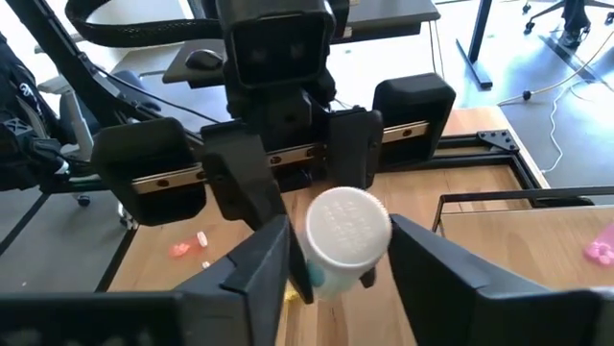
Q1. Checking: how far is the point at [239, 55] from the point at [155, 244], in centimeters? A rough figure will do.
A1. Around 54 centimeters.

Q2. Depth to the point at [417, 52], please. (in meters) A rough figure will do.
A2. Around 2.51 meters.

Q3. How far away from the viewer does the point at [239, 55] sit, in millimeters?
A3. Around 137 millimeters.

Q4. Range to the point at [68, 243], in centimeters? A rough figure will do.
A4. Around 165 centimeters.

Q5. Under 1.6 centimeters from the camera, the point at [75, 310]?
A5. No.

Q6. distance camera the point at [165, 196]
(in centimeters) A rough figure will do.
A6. Around 17 centimeters.

